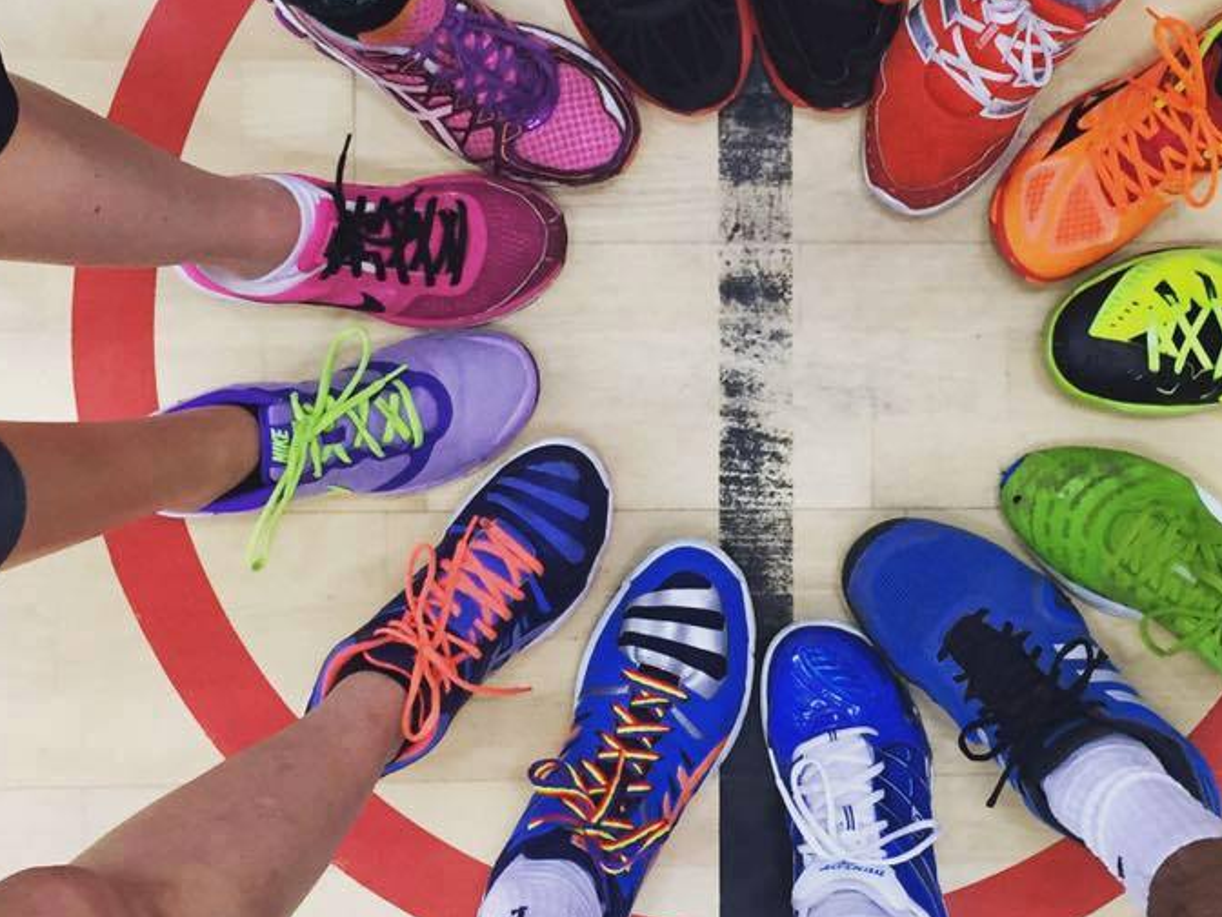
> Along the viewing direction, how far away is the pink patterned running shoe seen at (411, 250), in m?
Roughly 0.993 meters
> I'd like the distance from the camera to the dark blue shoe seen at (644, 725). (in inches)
Roughly 39.9 inches
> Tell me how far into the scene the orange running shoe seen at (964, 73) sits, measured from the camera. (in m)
Roughly 0.977 meters
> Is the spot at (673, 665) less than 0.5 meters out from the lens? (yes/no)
No
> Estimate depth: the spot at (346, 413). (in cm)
Roughly 98.4 centimeters
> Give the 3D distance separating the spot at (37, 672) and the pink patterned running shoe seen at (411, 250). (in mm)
Roughly 395 millimeters
